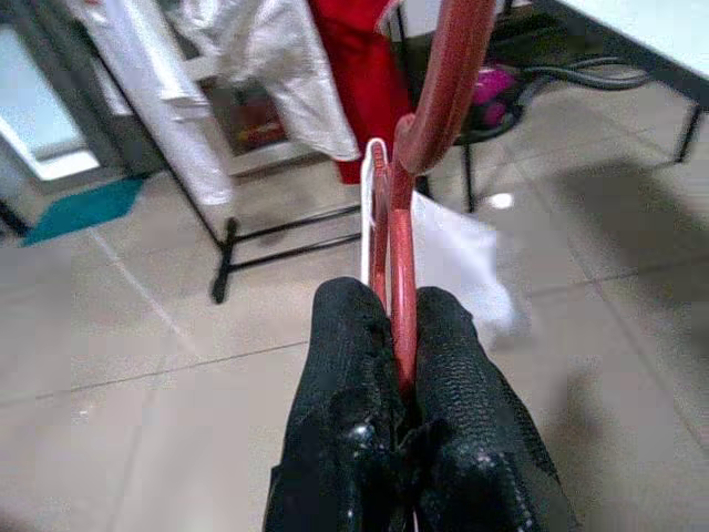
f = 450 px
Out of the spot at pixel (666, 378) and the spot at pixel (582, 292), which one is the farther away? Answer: The spot at pixel (582, 292).
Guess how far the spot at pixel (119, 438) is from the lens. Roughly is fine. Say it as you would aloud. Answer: Thirty-nine inches.
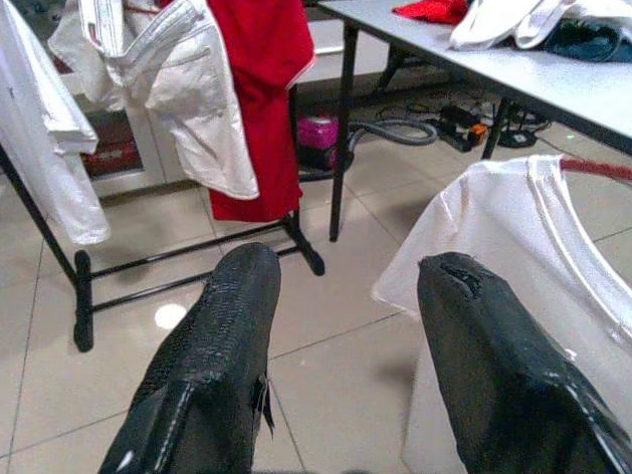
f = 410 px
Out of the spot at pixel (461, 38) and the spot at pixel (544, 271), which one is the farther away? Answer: The spot at pixel (461, 38).
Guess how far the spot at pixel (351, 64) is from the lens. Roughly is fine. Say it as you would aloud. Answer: Thirty-six inches.
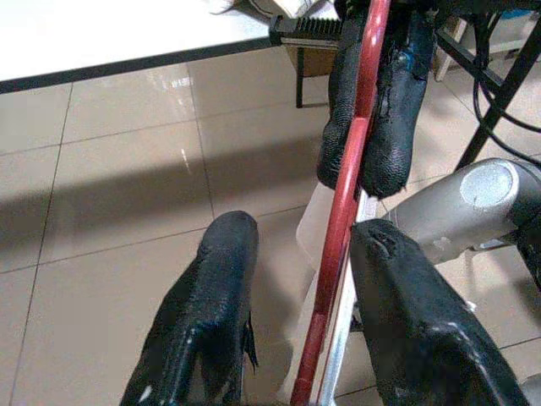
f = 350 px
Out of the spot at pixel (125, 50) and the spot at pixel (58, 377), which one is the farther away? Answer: The spot at pixel (58, 377).
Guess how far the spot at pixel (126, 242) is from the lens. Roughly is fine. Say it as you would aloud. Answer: Forty inches.
